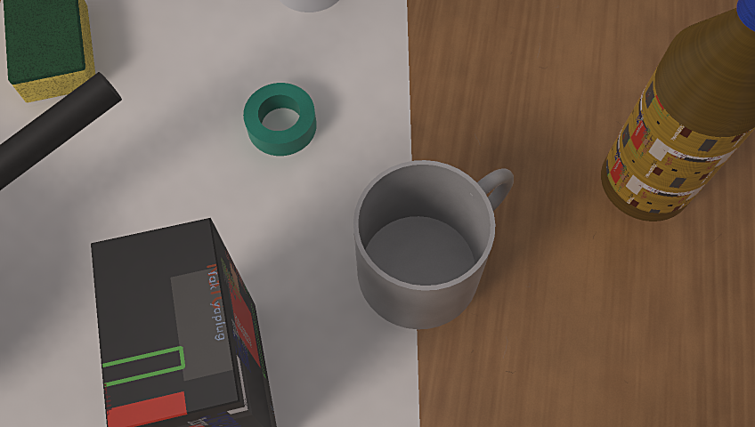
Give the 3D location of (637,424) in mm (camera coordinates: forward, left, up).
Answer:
(501, -172, -139)

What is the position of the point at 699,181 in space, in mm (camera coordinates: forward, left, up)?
(502, -213, 21)

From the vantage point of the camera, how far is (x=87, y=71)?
0.590m

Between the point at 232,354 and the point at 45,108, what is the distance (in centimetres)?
34.0

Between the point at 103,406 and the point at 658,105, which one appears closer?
the point at 658,105

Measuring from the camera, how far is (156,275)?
0.382 metres

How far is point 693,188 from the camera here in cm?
51.2

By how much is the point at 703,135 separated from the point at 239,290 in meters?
0.291

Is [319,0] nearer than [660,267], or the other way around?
[660,267]

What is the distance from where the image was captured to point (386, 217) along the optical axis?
1.782 ft

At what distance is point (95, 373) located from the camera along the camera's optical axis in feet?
1.694

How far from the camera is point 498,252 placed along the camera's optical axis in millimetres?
551

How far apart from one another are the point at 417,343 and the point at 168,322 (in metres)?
0.203

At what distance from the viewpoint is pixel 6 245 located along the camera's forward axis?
1.821ft

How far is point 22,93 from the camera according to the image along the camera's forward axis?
0.591m

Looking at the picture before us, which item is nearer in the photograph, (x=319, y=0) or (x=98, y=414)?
(x=98, y=414)

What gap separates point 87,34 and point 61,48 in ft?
0.121

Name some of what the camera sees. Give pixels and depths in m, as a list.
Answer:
- mug (425, 240): 0.550 m
